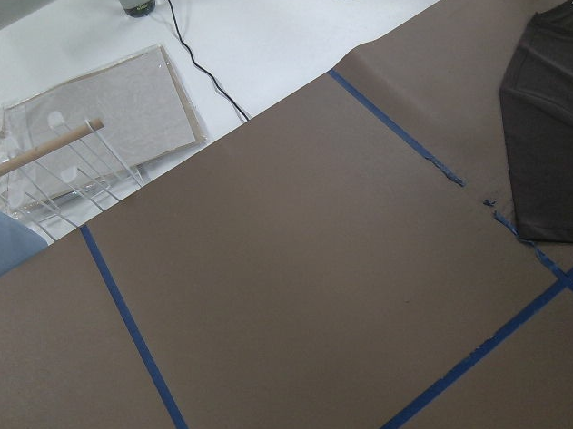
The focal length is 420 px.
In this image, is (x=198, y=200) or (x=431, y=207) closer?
(x=431, y=207)

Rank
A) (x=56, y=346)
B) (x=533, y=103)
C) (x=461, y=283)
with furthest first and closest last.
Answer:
(x=533, y=103), (x=56, y=346), (x=461, y=283)

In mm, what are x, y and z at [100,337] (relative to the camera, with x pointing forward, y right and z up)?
(476, -210, -139)

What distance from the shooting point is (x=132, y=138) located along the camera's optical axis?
2.403 ft

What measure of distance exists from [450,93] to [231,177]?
1.032ft

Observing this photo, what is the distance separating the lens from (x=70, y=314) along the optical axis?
0.495 meters

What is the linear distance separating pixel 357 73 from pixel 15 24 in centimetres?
82.4

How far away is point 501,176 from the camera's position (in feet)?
1.640

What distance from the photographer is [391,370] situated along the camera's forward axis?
419 mm

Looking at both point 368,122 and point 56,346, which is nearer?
point 56,346

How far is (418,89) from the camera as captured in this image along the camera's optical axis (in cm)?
57.8

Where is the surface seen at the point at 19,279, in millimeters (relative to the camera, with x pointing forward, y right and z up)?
(526, -333, -82)

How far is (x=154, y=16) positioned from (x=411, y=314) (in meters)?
0.806

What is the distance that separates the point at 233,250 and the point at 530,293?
325 mm

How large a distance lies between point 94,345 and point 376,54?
53.5 centimetres

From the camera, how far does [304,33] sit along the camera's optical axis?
0.814m

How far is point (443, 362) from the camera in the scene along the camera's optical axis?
1.362 ft

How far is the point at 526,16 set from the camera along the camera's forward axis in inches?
24.16

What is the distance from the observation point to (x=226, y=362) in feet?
1.461

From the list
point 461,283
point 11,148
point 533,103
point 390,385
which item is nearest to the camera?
point 390,385

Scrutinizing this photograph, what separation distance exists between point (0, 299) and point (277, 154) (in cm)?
38.8

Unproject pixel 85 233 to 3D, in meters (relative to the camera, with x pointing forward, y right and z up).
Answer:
(0.543, -0.258, -0.025)

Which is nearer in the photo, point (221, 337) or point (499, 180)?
point (221, 337)
